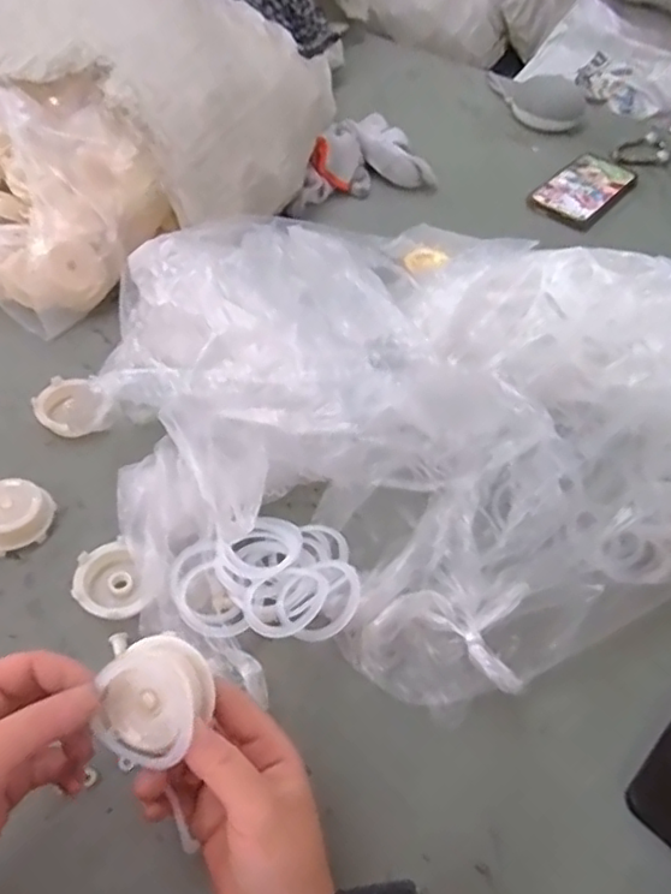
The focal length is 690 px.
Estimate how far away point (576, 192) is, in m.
0.842
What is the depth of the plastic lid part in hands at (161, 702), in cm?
32.6
